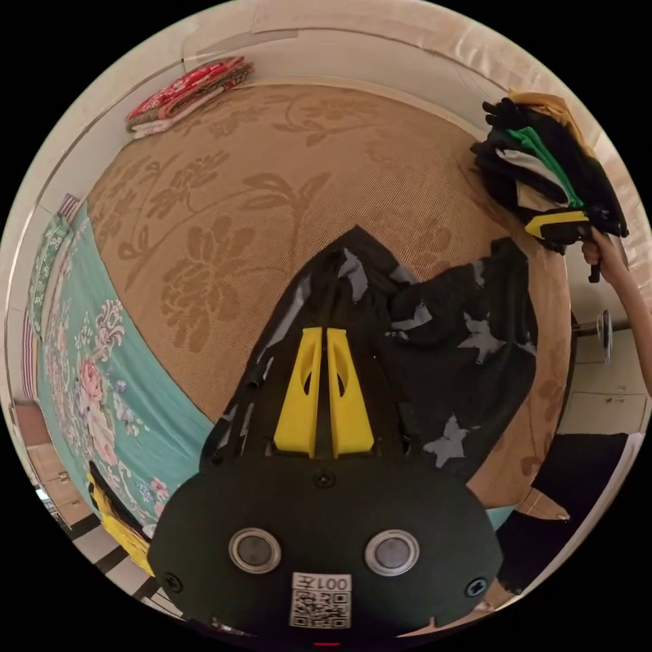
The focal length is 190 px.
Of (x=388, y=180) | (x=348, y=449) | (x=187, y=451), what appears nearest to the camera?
(x=348, y=449)

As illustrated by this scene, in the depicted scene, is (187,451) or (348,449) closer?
(348,449)

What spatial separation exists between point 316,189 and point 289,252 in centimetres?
9.5

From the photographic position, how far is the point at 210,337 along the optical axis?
0.180 meters

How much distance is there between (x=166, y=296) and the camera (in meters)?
0.185

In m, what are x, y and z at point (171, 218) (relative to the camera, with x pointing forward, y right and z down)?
(0.198, -0.235, -0.169)

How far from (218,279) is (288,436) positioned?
18.9 cm

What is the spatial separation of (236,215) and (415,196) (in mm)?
230

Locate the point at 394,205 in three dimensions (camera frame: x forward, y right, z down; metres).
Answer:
(0.196, 0.082, -0.153)

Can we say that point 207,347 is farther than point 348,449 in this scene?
Yes

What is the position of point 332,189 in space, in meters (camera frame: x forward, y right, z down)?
(0.198, 0.005, -0.173)

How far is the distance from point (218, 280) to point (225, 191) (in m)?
0.140

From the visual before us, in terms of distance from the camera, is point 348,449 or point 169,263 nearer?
point 348,449

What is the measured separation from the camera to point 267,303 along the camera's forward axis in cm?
18.4

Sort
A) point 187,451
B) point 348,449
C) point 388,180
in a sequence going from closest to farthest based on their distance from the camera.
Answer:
point 348,449, point 187,451, point 388,180

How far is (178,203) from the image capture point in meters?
0.201

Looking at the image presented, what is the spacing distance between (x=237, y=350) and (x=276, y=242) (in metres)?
0.121

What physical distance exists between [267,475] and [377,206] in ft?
0.835

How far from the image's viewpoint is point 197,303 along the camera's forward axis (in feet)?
0.604

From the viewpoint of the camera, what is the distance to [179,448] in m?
0.159

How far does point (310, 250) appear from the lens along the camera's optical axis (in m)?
0.189

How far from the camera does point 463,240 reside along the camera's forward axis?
19.3cm

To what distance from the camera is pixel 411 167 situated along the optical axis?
0.672ft
